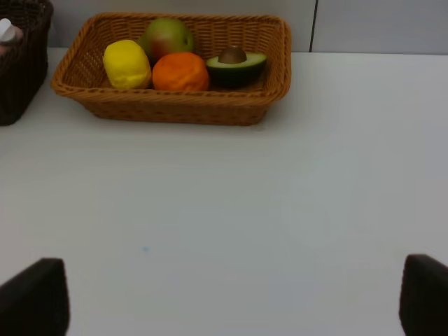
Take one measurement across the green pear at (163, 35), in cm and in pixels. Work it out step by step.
Actual size ≈ 5.0 cm
Edges: (160, 18), (168, 53)
Size in pixels = √((168 - 160)² + (53 - 18)²) = 36 px
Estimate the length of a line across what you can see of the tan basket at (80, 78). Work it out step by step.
Actual size ≈ 29.4 cm
Edges: (58, 66), (291, 71)
Size in pixels = √((291 - 58)² + (71 - 66)²) = 233 px
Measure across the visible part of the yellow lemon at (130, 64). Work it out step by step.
Actual size ≈ 5.9 cm
Edges: (103, 64), (149, 64)
Size in pixels = 149 - 103 = 46 px
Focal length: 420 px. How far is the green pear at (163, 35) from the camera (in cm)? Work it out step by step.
Distance = focal length · actual size / size in pixels = 420 · 5.0 / 36 = 58.3 cm
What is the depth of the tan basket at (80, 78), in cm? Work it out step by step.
Distance = focal length · actual size / size in pixels = 420 · 29.4 / 233 = 53.0 cm
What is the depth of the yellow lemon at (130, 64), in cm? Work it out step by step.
Distance = focal length · actual size / size in pixels = 420 · 5.9 / 46 = 53.9 cm
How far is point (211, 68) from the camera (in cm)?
56.6
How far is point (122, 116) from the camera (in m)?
0.564
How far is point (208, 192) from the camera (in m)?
0.488
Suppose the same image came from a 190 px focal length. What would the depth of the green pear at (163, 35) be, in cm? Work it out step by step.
Distance = focal length · actual size / size in pixels = 190 · 5.0 / 36 = 26.4 cm
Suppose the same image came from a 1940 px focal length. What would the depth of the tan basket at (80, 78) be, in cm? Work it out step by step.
Distance = focal length · actual size / size in pixels = 1940 · 29.4 / 233 = 244.8 cm
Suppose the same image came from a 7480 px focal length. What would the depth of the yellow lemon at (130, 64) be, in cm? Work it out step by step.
Distance = focal length · actual size / size in pixels = 7480 · 5.9 / 46 = 959.4 cm
